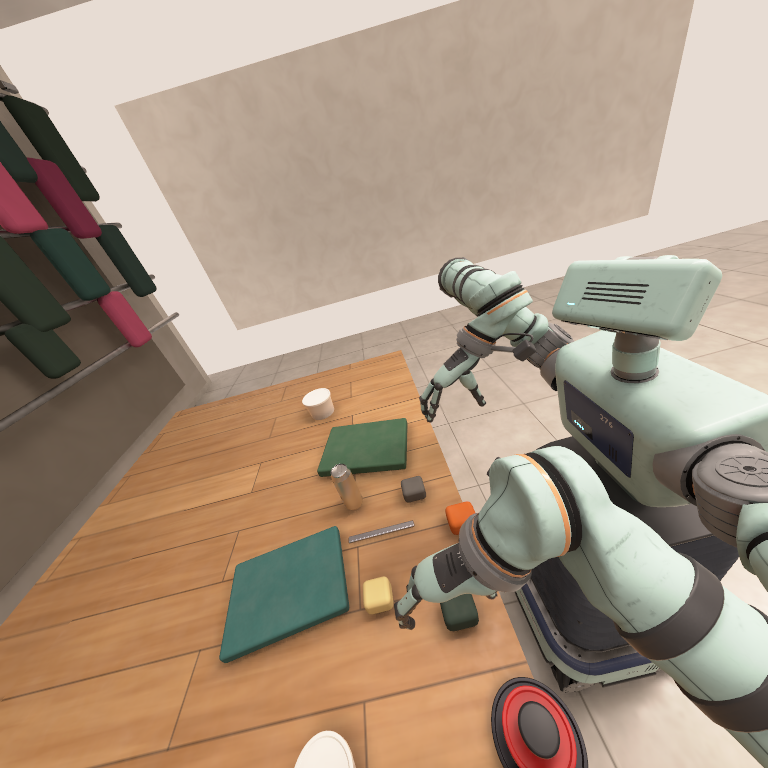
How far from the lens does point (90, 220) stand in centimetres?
202.9

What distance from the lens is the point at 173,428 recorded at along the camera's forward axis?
1.510 meters

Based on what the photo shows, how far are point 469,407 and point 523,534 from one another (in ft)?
7.356

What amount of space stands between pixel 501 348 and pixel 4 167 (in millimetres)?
2814

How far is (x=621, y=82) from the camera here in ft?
15.734

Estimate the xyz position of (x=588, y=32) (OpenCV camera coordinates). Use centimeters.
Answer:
(312.9, -537.8, 444.4)

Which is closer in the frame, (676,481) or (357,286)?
(676,481)

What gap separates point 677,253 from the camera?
3952 mm

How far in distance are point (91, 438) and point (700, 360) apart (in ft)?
14.323

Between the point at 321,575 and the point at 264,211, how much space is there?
598.7 centimetres

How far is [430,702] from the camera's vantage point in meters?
0.496

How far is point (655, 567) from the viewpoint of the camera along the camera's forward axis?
181mm

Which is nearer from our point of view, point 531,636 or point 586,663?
point 586,663

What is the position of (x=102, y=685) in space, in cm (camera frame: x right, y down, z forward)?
(-61.3, 65.7, 63.3)

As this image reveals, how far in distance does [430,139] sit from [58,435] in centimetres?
607.5

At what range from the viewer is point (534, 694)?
1.469 feet

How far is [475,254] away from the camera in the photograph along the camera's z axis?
5924 millimetres

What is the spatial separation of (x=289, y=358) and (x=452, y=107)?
15.840ft

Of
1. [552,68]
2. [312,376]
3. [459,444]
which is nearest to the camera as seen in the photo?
[312,376]

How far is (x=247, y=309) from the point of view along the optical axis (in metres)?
5.952

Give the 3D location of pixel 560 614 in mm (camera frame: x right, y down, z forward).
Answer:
(552, 721, 909)

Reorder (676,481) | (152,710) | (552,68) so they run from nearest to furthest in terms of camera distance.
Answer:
(676,481)
(152,710)
(552,68)

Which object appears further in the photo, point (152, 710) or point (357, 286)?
point (357, 286)
